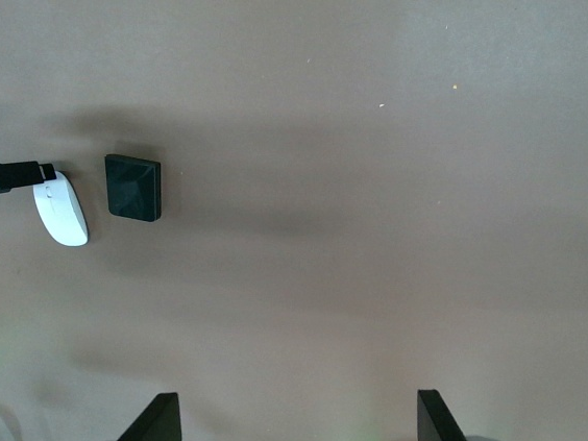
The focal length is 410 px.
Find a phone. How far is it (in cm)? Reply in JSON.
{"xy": [133, 187], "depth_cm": 54.0}
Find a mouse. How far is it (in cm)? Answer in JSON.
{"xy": [60, 213], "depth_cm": 56.7}
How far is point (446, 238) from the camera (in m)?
0.52
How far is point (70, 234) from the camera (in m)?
0.58
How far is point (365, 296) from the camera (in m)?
0.57
